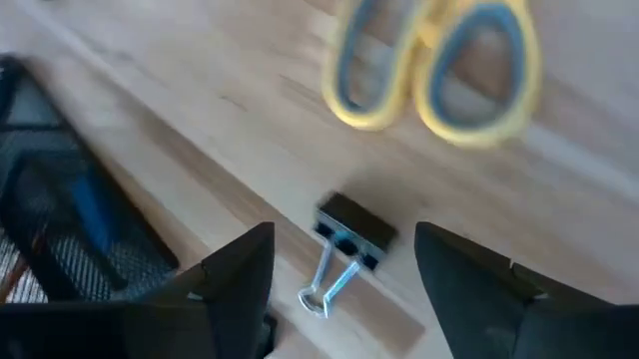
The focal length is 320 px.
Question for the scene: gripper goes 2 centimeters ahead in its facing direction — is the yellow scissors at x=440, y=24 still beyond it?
Yep.
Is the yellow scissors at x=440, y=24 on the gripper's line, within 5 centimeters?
Nope.
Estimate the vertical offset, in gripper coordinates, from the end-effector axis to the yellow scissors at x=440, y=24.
Up: 6.9 centimeters.
